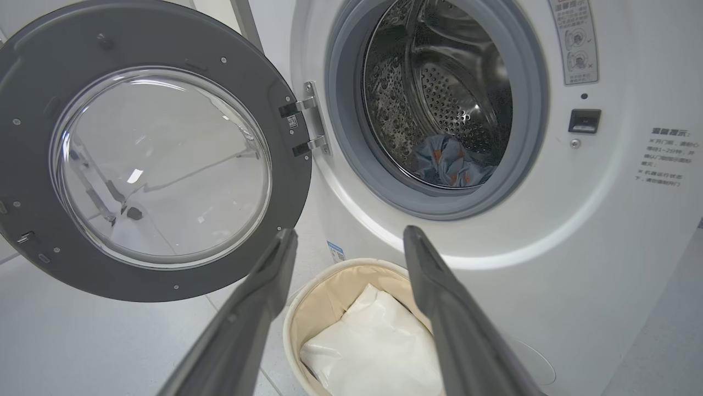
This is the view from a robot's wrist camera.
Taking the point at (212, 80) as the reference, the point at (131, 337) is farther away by 36 cm.
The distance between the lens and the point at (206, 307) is 84 cm.
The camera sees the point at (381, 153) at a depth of 56 cm.
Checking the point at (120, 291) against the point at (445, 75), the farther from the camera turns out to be the point at (445, 75).
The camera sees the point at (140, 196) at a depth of 41 cm.
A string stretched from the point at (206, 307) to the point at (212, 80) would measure 72 cm.
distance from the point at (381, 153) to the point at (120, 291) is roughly 51 cm
